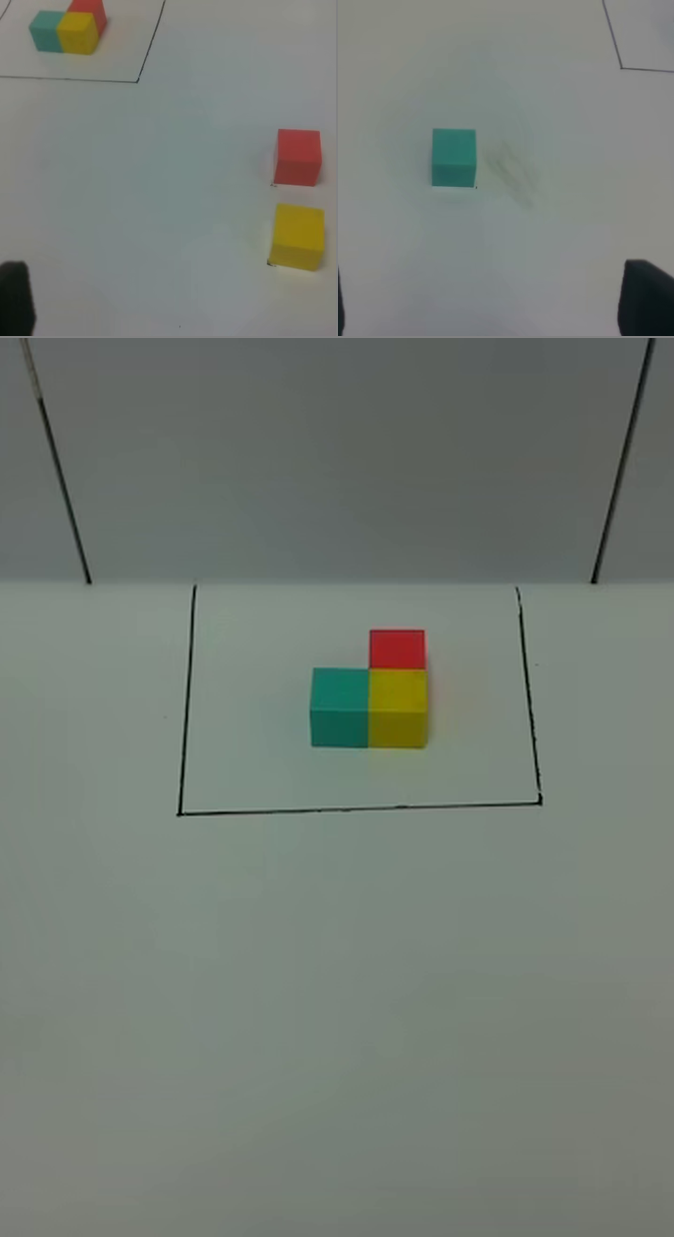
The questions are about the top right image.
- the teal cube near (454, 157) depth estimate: 27.5 centimetres.
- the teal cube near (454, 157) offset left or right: Left by 1.6 centimetres.
